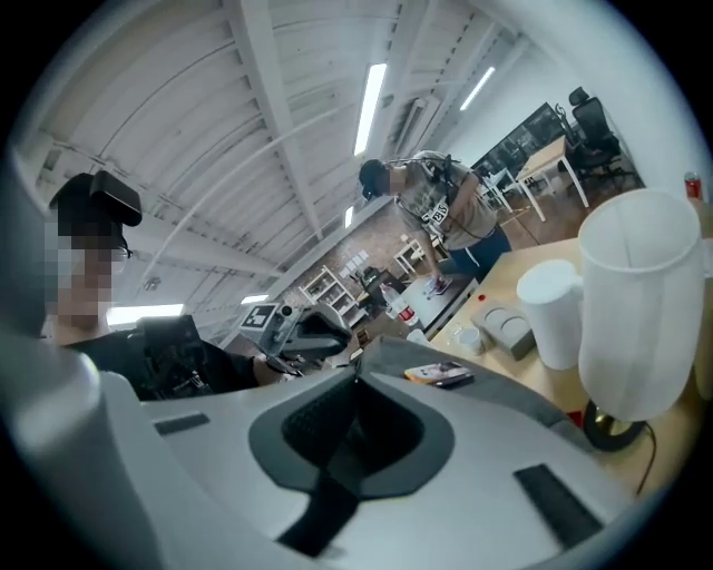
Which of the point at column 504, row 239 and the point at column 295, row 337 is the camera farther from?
My answer is the point at column 504, row 239.

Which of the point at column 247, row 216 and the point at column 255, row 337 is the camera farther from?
My answer is the point at column 247, row 216.

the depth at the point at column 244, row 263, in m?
It's 2.84 m away.

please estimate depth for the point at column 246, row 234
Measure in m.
I'd say 2.63 m.

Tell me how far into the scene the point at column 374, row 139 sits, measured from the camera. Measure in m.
Looks like 2.52 m.

